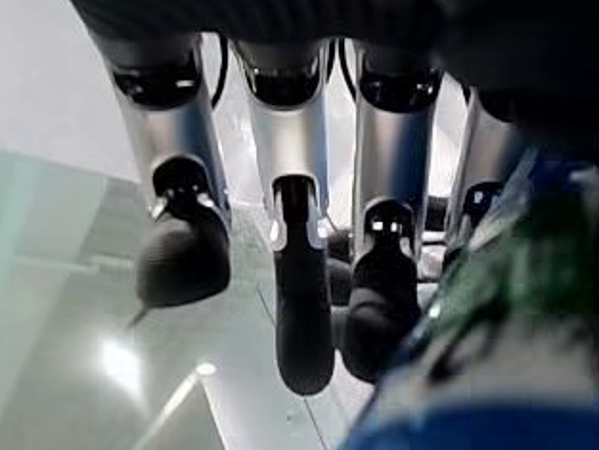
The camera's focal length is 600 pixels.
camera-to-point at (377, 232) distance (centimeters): 15
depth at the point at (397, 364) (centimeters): 10
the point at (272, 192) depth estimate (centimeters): 15
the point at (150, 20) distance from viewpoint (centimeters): 9
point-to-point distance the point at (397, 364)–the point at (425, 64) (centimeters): 5
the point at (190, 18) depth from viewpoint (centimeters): 9
